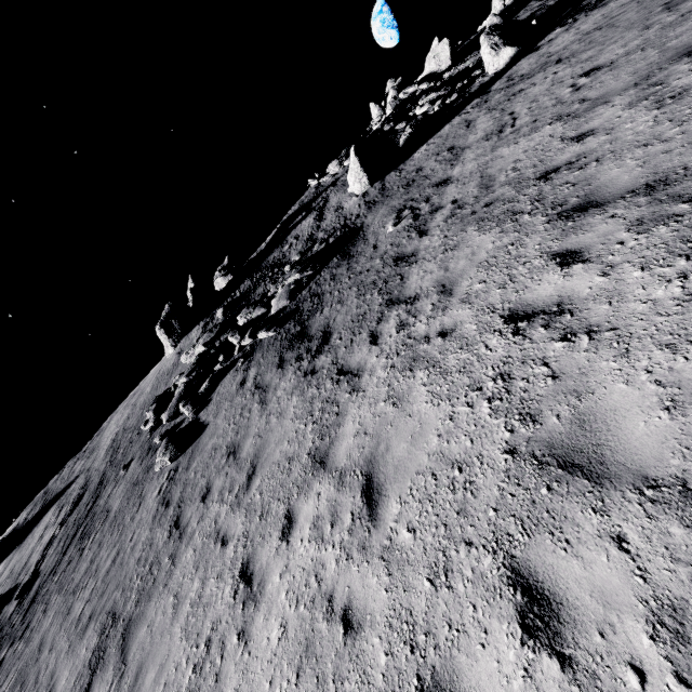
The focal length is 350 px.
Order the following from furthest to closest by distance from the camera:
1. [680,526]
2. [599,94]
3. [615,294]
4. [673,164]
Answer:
[599,94] → [673,164] → [615,294] → [680,526]

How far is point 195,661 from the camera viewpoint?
17.1ft

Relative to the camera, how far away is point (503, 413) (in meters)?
3.85

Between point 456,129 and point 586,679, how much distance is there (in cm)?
1790

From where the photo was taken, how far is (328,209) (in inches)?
773

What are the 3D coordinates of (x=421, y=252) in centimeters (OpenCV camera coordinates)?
(202, -251, 928)

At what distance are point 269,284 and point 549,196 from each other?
13969 millimetres

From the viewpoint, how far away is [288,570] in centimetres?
498

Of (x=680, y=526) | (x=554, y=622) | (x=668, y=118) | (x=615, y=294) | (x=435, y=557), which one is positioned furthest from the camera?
(x=668, y=118)

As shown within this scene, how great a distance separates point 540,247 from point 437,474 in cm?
381

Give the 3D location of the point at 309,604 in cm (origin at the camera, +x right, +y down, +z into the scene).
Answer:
(-44, 316, 422)

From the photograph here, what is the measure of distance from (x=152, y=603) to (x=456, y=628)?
740cm

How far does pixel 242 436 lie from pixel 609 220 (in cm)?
905

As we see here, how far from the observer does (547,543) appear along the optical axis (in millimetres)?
2693

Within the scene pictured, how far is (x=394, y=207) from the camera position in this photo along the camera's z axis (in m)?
13.8

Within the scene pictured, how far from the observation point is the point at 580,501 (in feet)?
8.91

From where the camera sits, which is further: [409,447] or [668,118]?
[668,118]

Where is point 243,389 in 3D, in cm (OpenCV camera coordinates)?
(-341, 146, 1156)

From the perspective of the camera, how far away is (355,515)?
461cm

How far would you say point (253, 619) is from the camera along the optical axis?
4898mm

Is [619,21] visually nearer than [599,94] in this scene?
No

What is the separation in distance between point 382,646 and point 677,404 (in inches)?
127

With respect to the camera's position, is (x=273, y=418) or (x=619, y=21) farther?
(x=619, y=21)
